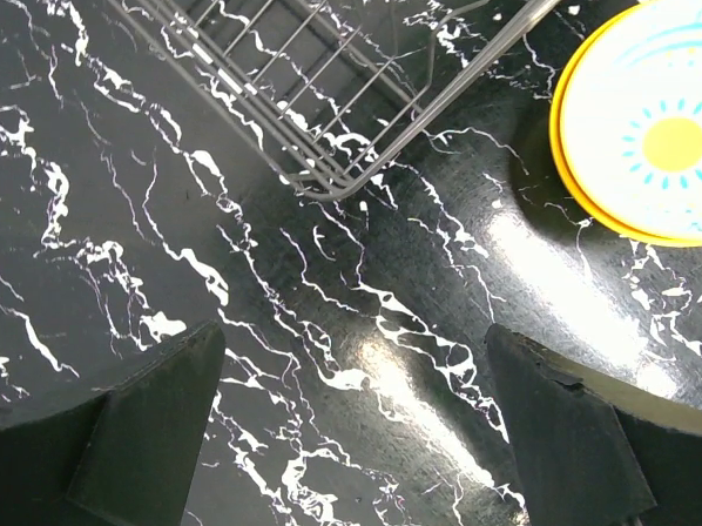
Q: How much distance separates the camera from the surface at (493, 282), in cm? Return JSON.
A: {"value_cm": 30.5}
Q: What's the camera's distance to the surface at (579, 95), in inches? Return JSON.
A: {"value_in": 8.9}
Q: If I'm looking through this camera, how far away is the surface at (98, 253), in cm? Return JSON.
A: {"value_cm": 35.5}
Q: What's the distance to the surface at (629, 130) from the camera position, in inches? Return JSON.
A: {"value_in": 9.9}
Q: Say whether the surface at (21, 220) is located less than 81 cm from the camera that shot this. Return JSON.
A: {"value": true}
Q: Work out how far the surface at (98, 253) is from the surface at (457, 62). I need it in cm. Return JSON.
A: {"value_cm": 30.0}
